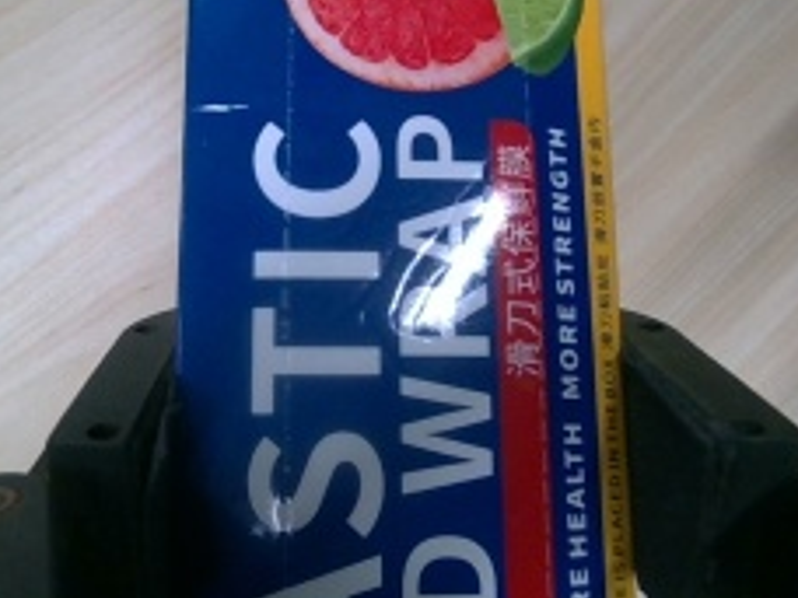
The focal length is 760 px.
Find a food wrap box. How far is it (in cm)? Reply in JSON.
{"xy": [404, 589], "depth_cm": 8.3}
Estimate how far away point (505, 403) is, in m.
0.087
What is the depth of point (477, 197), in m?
0.091
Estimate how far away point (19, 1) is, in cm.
22.2
